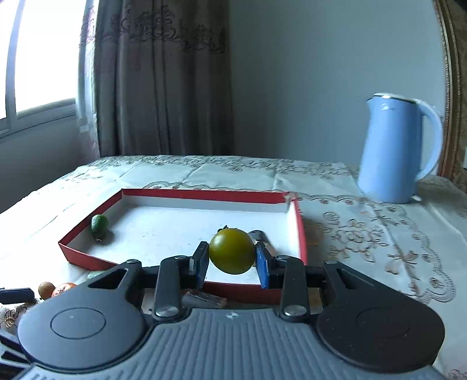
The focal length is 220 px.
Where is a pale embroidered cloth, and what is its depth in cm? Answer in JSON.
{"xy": [412, 247], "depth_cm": 24.2}
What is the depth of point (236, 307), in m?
0.193
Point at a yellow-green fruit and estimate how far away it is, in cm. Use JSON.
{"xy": [232, 252], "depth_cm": 12.3}
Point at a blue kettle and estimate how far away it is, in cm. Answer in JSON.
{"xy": [390, 174], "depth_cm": 36.6}
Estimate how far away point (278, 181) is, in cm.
48.3
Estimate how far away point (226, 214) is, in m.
0.353
